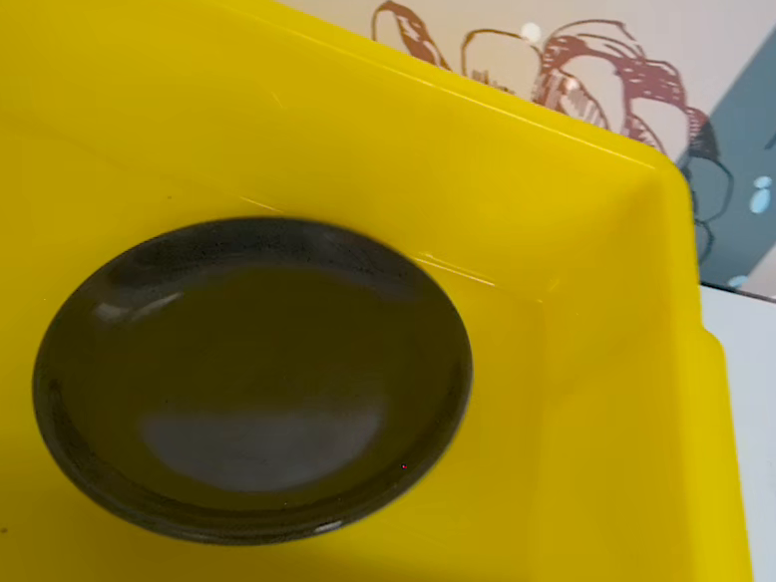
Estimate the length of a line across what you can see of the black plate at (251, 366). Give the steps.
Real span ≈ 15.3 cm
Opposite edges: (34, 380), (470, 380)
Apparent span = 470 − 34 = 436 px
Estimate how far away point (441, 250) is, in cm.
31.8
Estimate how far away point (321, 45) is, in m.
0.245
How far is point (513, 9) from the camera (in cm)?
28.5
